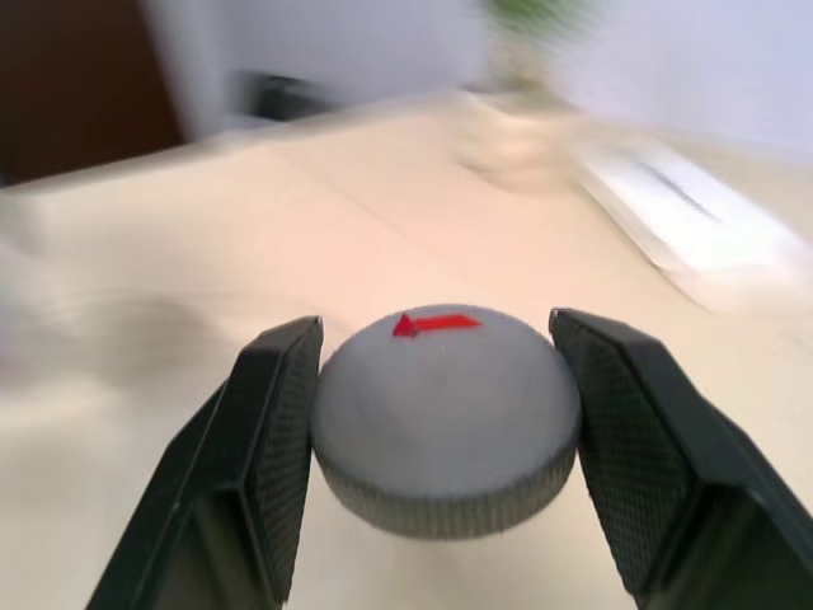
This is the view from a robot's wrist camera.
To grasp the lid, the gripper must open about 43mm.
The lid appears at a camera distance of 78mm.
